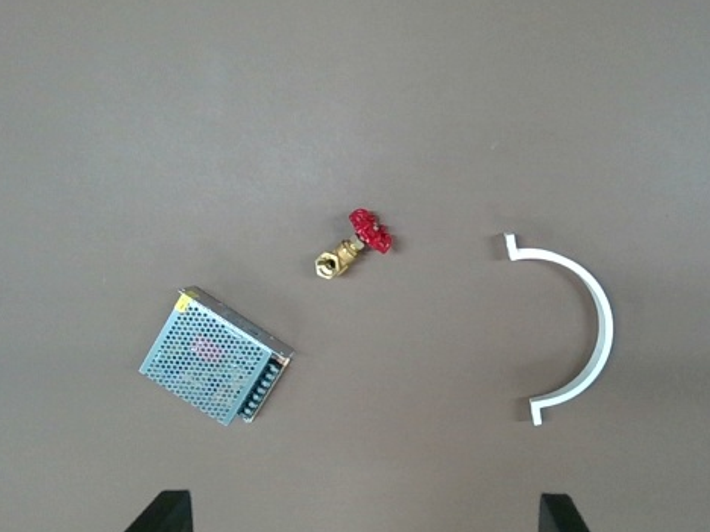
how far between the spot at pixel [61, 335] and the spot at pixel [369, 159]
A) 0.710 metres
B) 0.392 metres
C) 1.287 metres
B
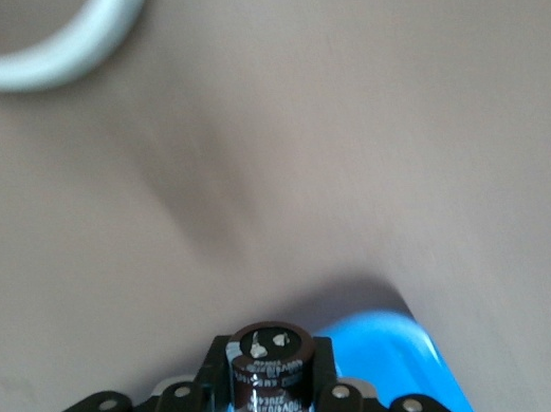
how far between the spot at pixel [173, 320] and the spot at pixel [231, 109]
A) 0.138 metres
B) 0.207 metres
A
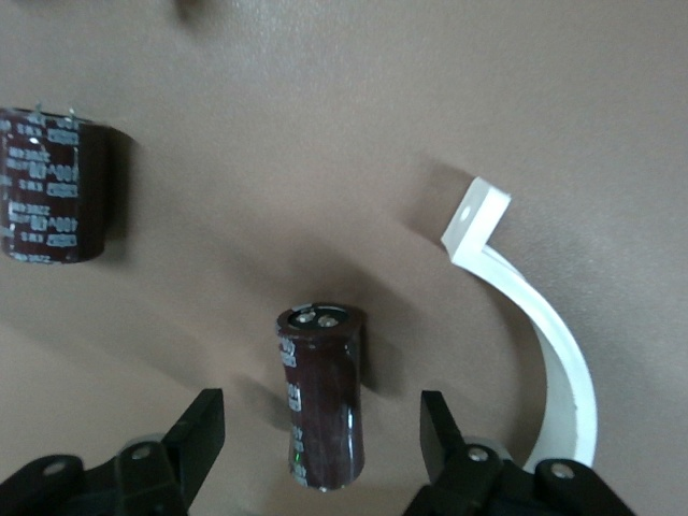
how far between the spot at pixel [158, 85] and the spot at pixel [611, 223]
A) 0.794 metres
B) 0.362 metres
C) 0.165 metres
C
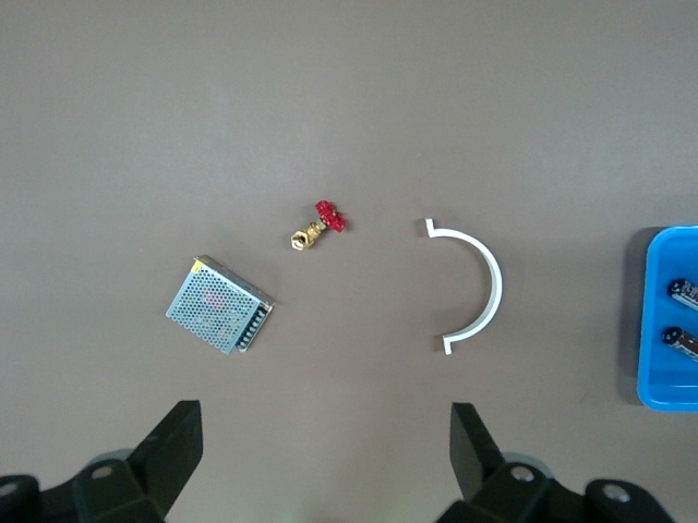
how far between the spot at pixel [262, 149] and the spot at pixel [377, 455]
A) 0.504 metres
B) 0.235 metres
A
